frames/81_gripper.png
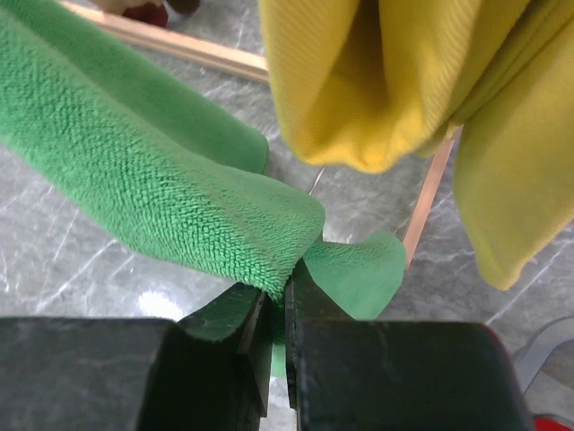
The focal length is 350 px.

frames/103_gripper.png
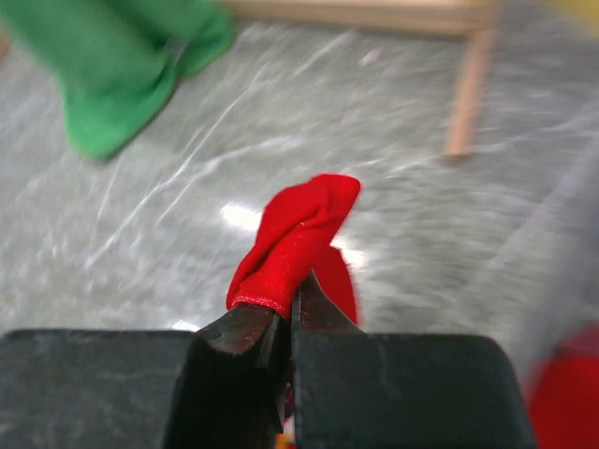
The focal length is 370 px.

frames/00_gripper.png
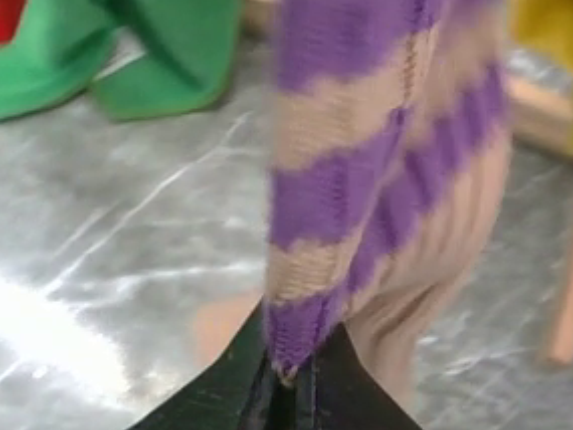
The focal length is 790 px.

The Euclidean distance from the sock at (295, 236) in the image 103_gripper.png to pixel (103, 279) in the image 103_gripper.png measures thirteen inches.
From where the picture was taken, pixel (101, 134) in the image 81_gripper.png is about four inches away.
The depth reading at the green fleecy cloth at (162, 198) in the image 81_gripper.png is four inches.
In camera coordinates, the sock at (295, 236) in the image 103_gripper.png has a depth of four inches.
